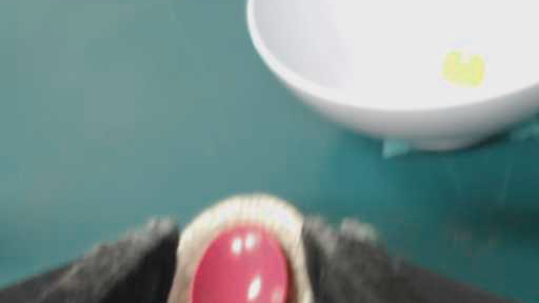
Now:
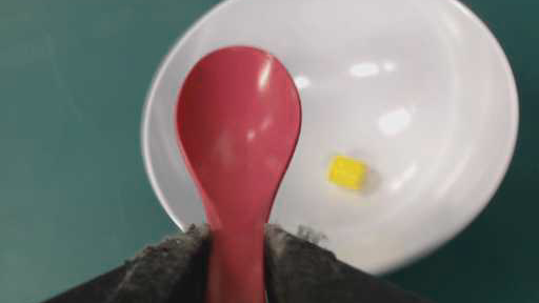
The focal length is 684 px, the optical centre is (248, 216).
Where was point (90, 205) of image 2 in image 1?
[198, 125]
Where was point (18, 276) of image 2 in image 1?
[120, 184]
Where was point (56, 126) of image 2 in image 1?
[175, 63]
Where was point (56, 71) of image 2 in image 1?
[182, 21]
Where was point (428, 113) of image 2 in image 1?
out of view
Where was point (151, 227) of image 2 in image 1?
[256, 142]
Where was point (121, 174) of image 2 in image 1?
[232, 98]
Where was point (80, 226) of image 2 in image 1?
[186, 142]
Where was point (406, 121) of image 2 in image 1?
[535, 22]
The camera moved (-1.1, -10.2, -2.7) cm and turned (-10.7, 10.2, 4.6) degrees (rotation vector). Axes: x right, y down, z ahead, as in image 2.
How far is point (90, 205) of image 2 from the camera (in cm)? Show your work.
Match in image 1: (198, 125)
Lens distortion: small
With the camera's turn undone = (198, 125) rotated by (10.7, -10.2, -4.6) degrees = (54, -5)
Parallax in y = -5 - 205 = -210 px
Pixels from centre = -5 - 216 = -221 px
Depth = (focal length * move down - pixels from centre * move ahead) / parallax = (684 * (-10.2) - (-221) * (-2.7)) / (-210) = (-6976.8 - 596.7) / (-210) = -7573.5 / (-210) = 36.1 cm
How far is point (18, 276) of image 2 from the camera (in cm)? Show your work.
Match in image 1: (120, 184)
Lens distortion: small
With the camera's turn undone = (120, 184) rotated by (10.7, -10.2, -4.6) degrees = (-25, 64)
Parallax in y = 64 - 276 = -212 px
Pixels from centre = 64 - 216 = -152 px
Depth = (focal length * move down - pixels from centre * move ahead) / parallax = (684 * (-10.2) - (-152) * (-2.7)) / (-212) = (-6976.8 - 410.4) / (-212) = -7387.2 / (-212) = 34.8 cm
